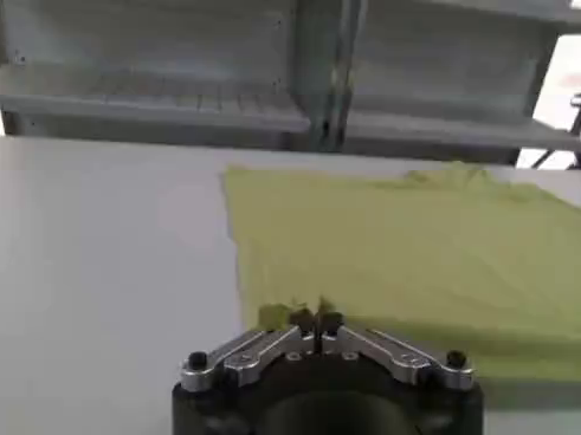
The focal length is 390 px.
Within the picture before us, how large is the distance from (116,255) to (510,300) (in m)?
0.355

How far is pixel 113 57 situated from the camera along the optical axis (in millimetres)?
1251

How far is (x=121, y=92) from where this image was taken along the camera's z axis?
1.065 m

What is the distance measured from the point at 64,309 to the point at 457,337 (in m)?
0.292

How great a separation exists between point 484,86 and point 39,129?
160.7 cm

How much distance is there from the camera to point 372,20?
132.3cm

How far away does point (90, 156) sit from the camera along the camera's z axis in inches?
20.33

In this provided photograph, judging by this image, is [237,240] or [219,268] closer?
[219,268]

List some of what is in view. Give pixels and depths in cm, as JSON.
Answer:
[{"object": "T-shirt", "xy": [443, 255], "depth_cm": 40.7}]

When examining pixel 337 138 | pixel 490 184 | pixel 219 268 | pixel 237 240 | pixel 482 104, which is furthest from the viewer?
pixel 482 104

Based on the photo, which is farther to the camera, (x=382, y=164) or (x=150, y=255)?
(x=382, y=164)

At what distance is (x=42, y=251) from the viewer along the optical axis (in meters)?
0.332

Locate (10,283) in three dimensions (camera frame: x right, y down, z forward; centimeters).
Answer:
(-21.2, 5.0, 29.3)

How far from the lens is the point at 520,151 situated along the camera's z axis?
63.74 inches

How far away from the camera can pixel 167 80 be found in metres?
1.267

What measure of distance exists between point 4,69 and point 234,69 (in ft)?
2.224

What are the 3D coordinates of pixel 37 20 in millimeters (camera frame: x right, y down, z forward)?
(-759, -591, 1170)

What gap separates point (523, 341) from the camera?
29.7 centimetres
